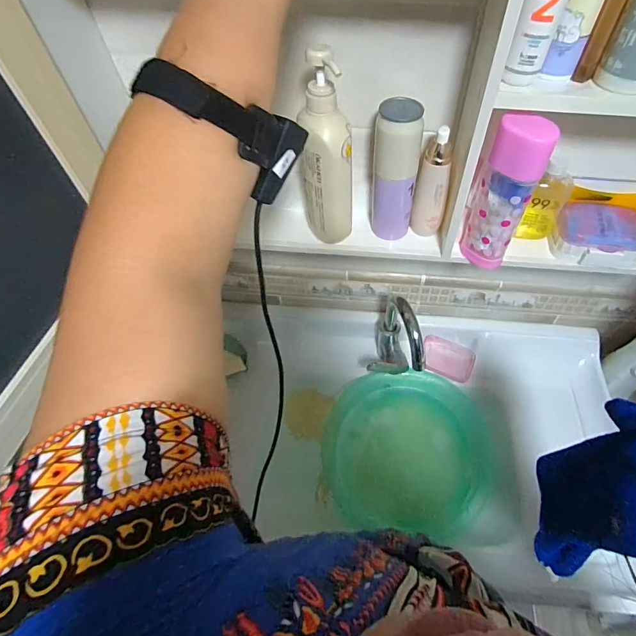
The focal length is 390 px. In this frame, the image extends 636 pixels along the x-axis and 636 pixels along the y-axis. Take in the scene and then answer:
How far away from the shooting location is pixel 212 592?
0.197 m

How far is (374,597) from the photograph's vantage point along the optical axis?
0.269 meters

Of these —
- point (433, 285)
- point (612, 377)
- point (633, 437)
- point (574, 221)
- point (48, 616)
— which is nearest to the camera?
point (48, 616)

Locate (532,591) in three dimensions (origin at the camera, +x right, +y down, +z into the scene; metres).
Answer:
(0.349, 0.434, 0.636)

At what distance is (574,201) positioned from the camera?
55.0 cm

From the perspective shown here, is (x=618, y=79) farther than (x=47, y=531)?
Yes

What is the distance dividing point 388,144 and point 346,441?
0.574 meters

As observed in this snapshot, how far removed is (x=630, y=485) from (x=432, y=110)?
0.451m

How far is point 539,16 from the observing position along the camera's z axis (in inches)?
12.16

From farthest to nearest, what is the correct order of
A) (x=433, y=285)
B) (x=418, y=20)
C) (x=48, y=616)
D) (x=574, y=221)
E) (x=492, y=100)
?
(x=433, y=285), (x=574, y=221), (x=418, y=20), (x=492, y=100), (x=48, y=616)

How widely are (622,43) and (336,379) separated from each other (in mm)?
754

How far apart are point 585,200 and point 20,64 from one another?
2.343 ft

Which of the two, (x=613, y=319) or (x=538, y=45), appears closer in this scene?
(x=538, y=45)

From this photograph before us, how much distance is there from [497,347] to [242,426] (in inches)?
22.16

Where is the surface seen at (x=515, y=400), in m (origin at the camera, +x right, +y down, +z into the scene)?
(0.411, 0.166, 0.783)

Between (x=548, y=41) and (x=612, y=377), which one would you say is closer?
(x=548, y=41)

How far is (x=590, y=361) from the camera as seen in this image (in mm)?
783

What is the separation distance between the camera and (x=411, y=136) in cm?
44.8

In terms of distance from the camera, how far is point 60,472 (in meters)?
0.191

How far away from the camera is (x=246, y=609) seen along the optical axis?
0.201 m

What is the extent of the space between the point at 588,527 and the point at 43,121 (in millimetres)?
667

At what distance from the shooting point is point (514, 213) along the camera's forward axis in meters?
0.448

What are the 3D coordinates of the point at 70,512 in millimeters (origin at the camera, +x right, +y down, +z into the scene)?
(-99, 78, 182)
